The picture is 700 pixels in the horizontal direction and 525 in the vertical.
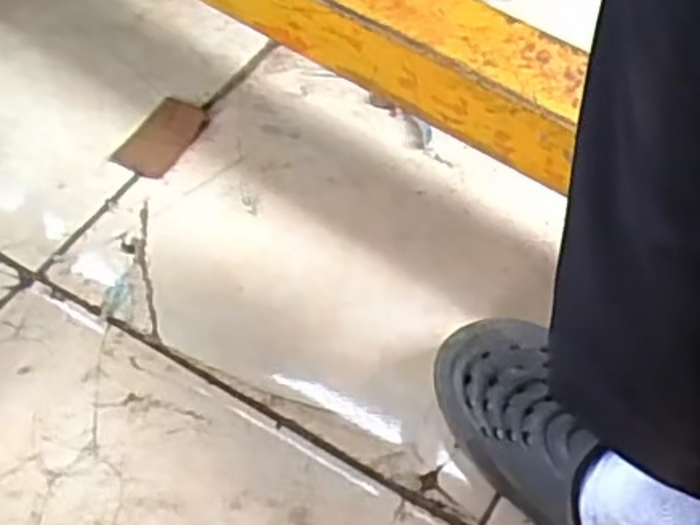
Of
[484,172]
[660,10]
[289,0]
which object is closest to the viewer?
[660,10]

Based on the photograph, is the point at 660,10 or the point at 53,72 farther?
the point at 53,72

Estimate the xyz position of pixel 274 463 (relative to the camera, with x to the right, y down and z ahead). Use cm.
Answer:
(-5.2, 13.9, 63.3)

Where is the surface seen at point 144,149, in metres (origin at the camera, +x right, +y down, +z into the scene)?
(-0.174, -0.096, 0.785)

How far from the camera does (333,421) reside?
0.654 meters

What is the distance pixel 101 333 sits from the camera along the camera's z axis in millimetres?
689

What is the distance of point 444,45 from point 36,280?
357mm

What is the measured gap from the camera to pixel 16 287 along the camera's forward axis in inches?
27.91

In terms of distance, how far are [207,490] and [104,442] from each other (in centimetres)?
8.2

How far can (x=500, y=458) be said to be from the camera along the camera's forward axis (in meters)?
0.587

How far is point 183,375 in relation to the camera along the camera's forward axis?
2.196 feet

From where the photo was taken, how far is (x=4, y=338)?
68.3 cm

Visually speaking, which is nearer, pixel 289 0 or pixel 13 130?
pixel 289 0

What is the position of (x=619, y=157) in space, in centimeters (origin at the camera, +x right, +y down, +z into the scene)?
(14.3, -5.6, 48.0)

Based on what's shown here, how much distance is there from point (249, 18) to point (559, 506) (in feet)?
1.446

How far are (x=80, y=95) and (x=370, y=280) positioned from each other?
1.023ft

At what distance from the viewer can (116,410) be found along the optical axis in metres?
0.653

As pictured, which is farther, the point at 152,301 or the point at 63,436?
the point at 152,301

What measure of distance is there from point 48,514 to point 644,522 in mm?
379

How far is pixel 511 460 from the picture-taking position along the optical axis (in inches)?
22.73

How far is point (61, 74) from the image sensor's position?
825 mm

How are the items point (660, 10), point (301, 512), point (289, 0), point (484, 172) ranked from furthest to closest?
1. point (484, 172)
2. point (289, 0)
3. point (301, 512)
4. point (660, 10)

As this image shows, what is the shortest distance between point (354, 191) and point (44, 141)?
26.6 cm
